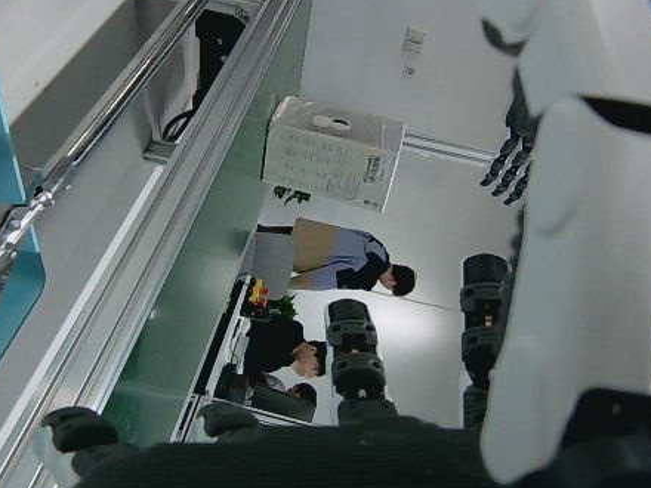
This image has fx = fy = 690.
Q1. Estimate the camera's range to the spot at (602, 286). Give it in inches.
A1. About 3.7 inches.

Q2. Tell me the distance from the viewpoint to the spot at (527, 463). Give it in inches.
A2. About 3.7 inches.

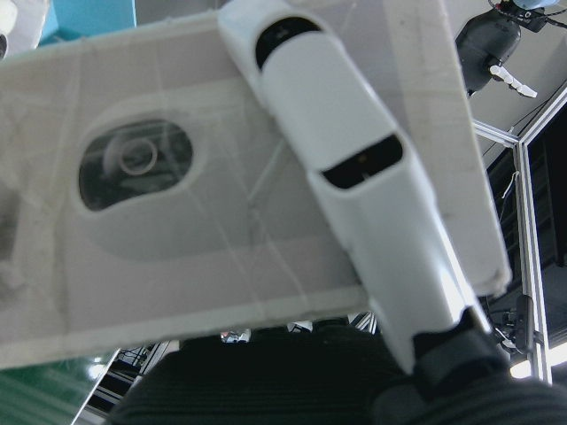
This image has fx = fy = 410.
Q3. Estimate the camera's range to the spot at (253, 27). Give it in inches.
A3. About 7.8 inches.

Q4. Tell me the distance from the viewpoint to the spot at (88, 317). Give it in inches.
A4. About 7.2 inches.

